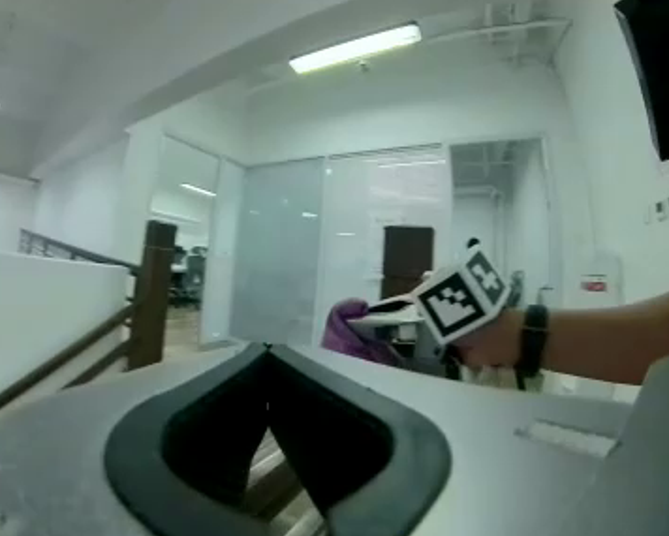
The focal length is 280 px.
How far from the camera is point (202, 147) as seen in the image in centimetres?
282.5

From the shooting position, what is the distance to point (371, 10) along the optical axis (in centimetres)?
86.3

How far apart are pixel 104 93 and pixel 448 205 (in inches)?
136.16

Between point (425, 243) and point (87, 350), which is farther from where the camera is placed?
point (87, 350)

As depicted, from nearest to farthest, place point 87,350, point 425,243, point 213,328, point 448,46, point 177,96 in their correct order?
1. point 425,243
2. point 87,350
3. point 177,96
4. point 448,46
5. point 213,328

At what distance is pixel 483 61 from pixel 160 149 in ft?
11.205

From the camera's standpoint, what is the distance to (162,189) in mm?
2579

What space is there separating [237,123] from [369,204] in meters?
2.102

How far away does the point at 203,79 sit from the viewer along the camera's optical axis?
50.71 inches

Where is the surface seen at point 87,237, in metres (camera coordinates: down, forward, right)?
(-0.217, 2.341, -2.654)

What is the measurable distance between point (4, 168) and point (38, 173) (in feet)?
3.046

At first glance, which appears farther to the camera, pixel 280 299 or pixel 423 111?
pixel 280 299

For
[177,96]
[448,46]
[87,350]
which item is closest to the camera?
[87,350]

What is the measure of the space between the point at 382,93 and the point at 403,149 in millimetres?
689

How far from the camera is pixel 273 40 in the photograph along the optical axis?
1025 millimetres

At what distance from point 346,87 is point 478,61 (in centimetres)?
143.8

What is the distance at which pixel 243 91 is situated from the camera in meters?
3.165

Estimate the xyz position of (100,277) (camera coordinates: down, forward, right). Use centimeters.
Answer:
(10.6, 119.5, -121.8)

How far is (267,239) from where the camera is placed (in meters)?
3.400

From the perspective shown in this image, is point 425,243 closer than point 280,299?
Yes

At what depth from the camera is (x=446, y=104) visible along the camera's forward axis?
2.506 metres

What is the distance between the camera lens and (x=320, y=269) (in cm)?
313.0

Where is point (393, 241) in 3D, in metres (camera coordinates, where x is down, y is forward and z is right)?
(-0.073, 0.831, 0.170)
